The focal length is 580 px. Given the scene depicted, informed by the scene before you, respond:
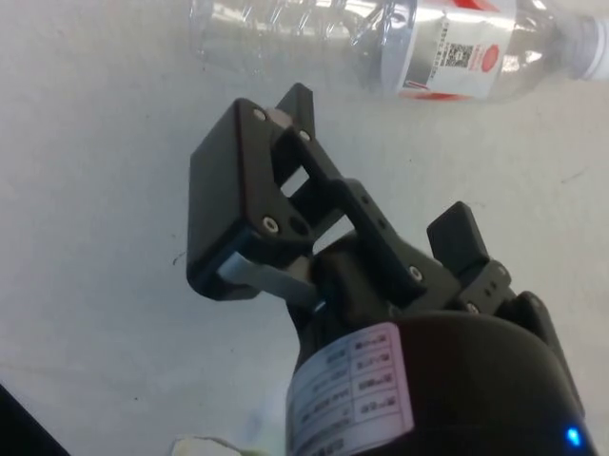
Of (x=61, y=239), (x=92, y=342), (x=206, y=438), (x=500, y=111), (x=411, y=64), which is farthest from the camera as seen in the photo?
(x=206, y=438)

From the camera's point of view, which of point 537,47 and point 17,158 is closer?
point 537,47

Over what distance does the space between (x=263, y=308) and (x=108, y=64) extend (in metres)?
0.239

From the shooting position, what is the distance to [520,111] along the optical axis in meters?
0.372

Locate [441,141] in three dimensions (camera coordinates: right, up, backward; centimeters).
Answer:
(9.0, 6.5, -38.7)

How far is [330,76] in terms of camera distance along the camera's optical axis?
1.159 ft

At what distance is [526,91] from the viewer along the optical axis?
306 millimetres

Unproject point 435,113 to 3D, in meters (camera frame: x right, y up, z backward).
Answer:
(0.083, 0.080, -0.372)

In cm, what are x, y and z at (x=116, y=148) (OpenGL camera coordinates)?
(-12.6, 6.0, -38.7)

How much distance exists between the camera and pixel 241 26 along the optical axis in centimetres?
33.1

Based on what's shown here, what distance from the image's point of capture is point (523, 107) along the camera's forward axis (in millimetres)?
371

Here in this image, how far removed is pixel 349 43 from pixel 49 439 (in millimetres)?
554

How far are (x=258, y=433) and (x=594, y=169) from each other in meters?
0.428

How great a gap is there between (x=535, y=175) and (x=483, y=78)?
0.459ft

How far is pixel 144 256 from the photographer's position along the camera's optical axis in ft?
1.496

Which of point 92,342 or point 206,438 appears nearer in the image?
point 92,342

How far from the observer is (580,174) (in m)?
0.407

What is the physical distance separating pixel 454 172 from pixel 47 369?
41.9 cm

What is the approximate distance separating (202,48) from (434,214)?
0.203 m

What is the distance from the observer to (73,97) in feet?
1.185

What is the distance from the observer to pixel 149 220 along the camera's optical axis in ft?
1.414

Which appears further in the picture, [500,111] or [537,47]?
[500,111]

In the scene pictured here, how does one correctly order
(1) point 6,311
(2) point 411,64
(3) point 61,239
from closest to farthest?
(2) point 411,64
(3) point 61,239
(1) point 6,311
